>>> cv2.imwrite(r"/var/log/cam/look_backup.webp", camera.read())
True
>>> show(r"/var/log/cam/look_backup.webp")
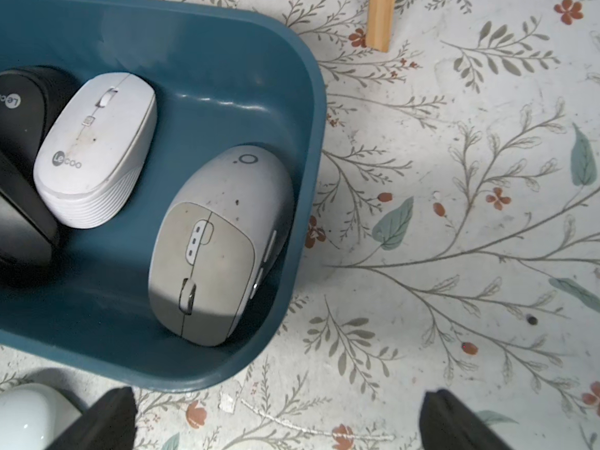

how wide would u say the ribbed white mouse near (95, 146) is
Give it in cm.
6.2

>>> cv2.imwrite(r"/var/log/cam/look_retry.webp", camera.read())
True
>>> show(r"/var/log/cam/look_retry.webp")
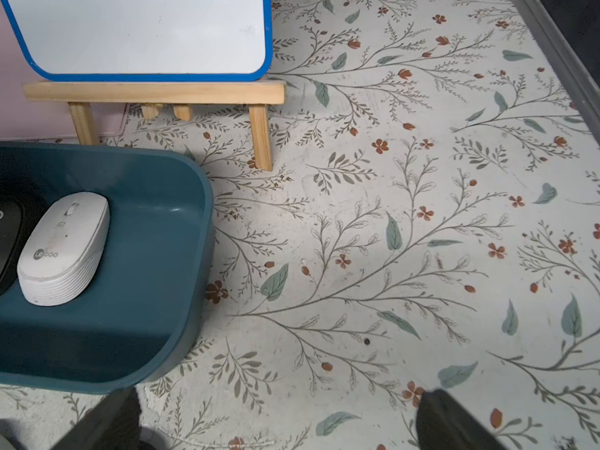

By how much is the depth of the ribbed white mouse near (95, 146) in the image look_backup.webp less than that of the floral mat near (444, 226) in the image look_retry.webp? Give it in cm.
10.4

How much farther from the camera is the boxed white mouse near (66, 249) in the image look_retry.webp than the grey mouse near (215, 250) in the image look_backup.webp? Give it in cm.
10.9

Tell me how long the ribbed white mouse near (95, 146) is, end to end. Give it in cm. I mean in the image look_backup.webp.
9.6

